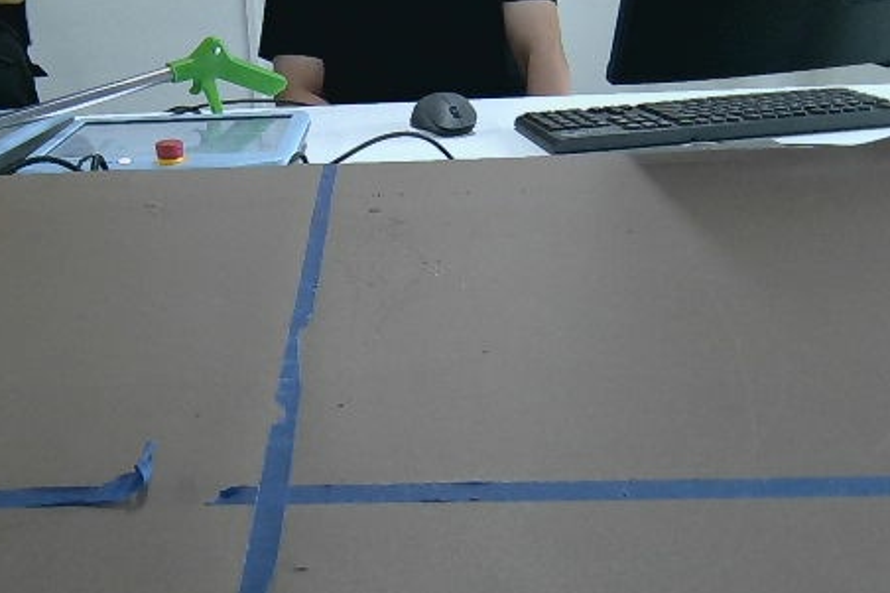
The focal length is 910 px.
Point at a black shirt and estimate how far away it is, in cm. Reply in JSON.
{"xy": [392, 0], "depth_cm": 151.2}
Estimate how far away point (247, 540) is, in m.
0.282
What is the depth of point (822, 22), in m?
0.695
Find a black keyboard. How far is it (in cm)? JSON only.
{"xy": [822, 109], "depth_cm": 107.7}
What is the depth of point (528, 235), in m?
0.509
